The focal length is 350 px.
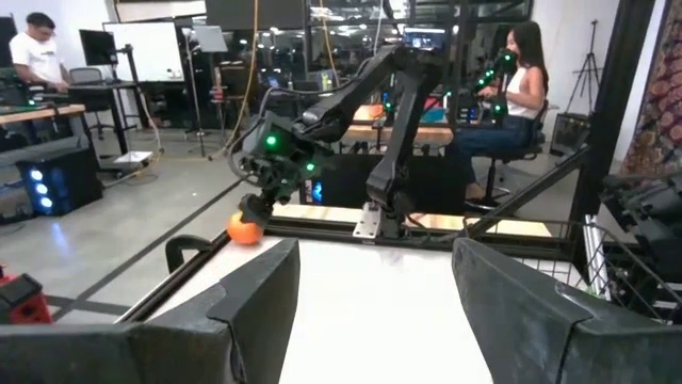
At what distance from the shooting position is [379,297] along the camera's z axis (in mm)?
590

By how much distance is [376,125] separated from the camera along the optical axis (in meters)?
2.01

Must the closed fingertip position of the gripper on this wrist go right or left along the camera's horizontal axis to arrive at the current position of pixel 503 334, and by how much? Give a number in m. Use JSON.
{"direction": "right", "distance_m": 0.026}

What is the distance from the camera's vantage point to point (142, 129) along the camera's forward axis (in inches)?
211.88

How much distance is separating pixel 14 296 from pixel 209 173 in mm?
2696

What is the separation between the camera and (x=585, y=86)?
14.027 feet

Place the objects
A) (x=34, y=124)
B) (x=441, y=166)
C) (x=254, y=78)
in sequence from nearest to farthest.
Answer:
(x=441, y=166), (x=34, y=124), (x=254, y=78)

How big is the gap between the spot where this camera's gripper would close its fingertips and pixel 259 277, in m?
0.04

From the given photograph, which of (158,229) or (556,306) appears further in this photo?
(158,229)

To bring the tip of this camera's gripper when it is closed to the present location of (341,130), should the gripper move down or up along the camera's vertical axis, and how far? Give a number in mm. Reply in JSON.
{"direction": "up", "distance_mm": 128}

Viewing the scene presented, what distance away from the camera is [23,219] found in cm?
285.9

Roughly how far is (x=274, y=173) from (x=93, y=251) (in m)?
2.45

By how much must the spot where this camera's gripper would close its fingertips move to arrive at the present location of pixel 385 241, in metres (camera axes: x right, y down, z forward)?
(0.078, 0.081, 0.639)

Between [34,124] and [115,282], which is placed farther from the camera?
[34,124]

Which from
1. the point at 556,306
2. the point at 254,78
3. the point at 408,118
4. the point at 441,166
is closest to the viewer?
the point at 556,306

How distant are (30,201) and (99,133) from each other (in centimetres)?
213.4

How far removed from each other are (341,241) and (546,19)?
197.61 inches

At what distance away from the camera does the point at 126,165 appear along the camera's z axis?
383.4 cm

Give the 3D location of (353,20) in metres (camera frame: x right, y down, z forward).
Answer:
(0.113, -2.279, 4.488)

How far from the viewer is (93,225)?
2759 mm

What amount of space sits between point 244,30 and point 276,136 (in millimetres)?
5080

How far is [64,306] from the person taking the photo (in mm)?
1838

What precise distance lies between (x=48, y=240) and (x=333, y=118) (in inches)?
116.89

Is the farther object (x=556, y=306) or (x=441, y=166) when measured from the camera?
(x=441, y=166)

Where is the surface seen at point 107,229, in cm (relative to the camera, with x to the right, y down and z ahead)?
(-185.9, 27.0, 267.7)

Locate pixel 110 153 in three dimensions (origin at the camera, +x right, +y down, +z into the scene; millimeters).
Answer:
(-2934, -529, 4283)

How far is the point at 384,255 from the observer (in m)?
0.71
